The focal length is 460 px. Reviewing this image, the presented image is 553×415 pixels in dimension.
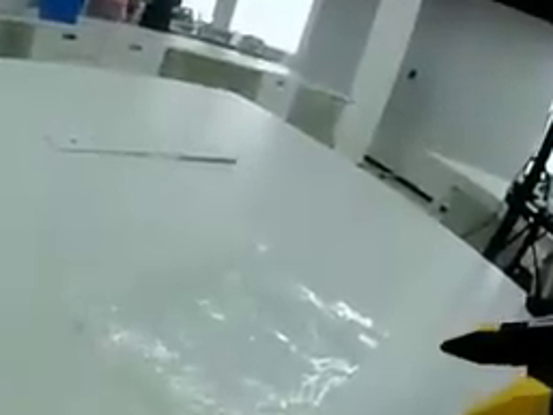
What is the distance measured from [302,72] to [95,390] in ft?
14.781

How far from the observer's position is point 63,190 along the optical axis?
428mm

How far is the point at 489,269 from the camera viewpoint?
832 millimetres

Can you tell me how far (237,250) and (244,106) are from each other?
894 millimetres

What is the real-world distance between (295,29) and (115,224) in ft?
16.813

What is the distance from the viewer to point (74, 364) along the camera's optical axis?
9.33 inches

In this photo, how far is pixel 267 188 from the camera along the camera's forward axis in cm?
68.4

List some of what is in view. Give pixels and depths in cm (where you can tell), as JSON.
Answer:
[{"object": "thin strip", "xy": [145, 151], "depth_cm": 62.2}, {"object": "clear plastic zip bag", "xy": [246, 347]}]

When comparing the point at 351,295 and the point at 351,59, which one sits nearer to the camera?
the point at 351,295

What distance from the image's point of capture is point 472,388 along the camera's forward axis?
407mm

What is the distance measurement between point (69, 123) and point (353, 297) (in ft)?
1.562

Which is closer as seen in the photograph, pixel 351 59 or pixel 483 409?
pixel 483 409

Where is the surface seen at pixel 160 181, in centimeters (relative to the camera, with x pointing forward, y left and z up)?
(54.5, 14.1, 3.2)

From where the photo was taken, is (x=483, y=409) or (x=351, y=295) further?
(x=351, y=295)

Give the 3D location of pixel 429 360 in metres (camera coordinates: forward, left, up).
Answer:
(0.422, -0.160, -0.143)

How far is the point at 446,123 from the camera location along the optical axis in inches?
183.73

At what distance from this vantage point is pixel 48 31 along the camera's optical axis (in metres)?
2.086

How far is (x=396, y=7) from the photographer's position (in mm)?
3932
